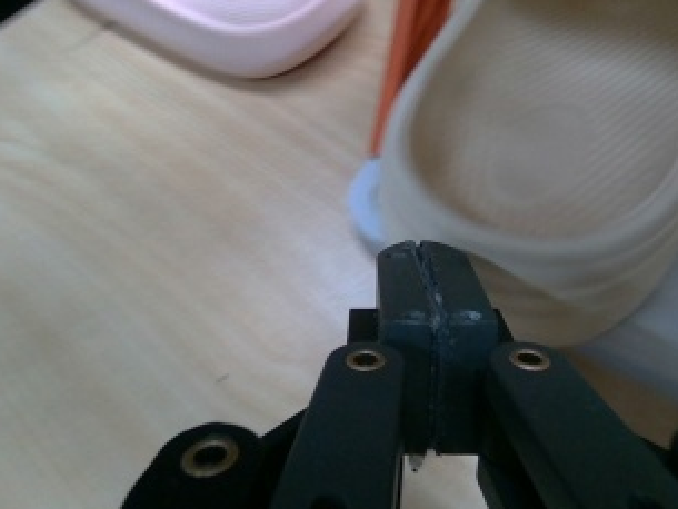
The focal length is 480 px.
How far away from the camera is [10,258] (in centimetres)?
21.9

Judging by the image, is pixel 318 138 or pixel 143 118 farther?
pixel 143 118

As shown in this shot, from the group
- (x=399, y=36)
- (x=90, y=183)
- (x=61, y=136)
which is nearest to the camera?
(x=399, y=36)

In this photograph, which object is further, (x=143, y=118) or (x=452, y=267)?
(x=143, y=118)

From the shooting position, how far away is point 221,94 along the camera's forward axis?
9.60 inches

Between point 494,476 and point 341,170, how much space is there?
0.149m

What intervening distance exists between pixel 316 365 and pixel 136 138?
0.152 metres

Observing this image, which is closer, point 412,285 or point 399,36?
point 412,285

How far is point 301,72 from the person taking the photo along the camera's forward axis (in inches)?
9.41

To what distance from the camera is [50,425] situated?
0.173m

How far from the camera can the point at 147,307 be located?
0.189 meters

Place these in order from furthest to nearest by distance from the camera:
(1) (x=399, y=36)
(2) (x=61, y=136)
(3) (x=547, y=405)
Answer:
(2) (x=61, y=136), (1) (x=399, y=36), (3) (x=547, y=405)

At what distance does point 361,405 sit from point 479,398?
0.026 m

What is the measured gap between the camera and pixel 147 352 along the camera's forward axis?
178 millimetres

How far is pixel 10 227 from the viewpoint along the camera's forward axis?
229 millimetres

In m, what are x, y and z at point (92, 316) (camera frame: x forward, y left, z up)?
(0.192, 0.094, -0.024)

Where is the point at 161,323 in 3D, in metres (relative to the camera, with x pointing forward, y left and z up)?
(0.183, 0.065, -0.026)

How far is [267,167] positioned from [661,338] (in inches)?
6.26

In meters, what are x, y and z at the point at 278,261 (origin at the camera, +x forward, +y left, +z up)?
(0.185, 0.022, -0.003)

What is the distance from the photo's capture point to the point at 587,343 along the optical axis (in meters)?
0.138

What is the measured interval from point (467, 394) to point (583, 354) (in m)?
0.081

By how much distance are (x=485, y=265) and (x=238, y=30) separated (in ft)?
0.577

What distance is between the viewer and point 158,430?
0.533 feet
